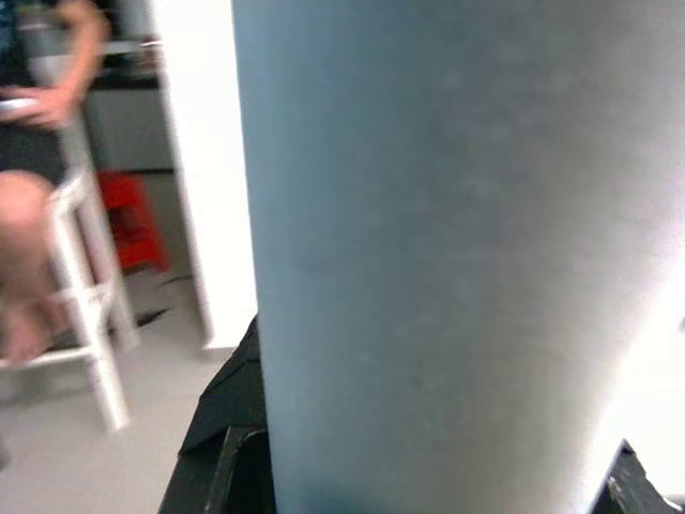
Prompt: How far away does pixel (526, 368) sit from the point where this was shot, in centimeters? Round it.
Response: 5 centimeters

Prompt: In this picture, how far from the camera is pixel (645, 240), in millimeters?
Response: 46 millimeters

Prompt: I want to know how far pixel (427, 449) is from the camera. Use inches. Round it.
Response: 2 inches

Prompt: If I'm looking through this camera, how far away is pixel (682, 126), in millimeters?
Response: 61 millimeters

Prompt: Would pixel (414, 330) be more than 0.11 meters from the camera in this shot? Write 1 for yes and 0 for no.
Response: 0

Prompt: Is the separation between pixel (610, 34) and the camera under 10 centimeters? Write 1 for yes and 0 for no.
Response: 1

